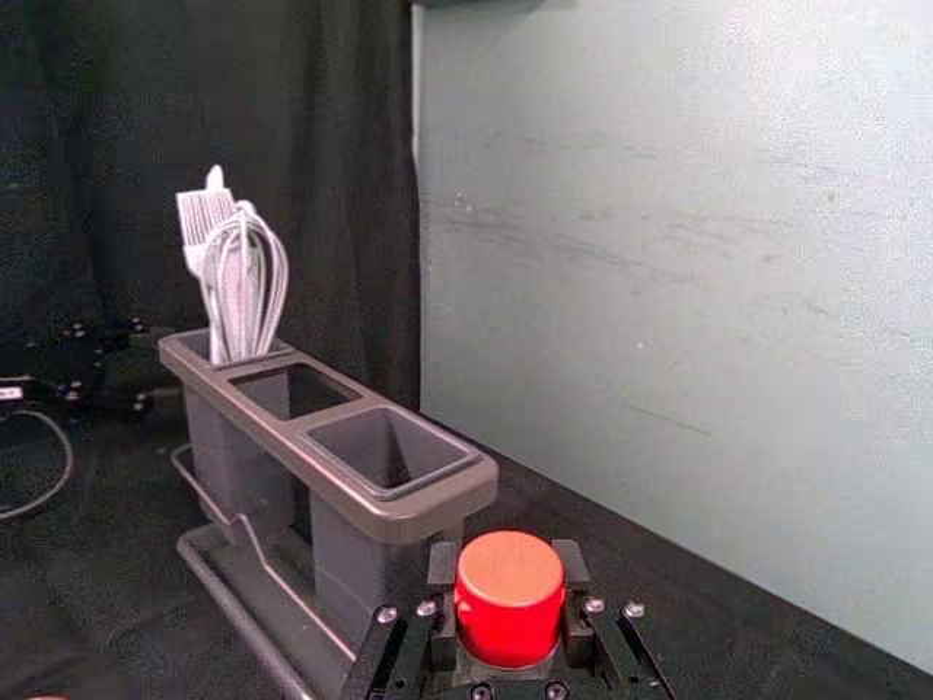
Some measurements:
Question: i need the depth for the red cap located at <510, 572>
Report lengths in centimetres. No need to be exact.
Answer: Its depth is about 14 centimetres.

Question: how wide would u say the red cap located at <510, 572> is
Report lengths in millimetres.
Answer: About 26 millimetres.

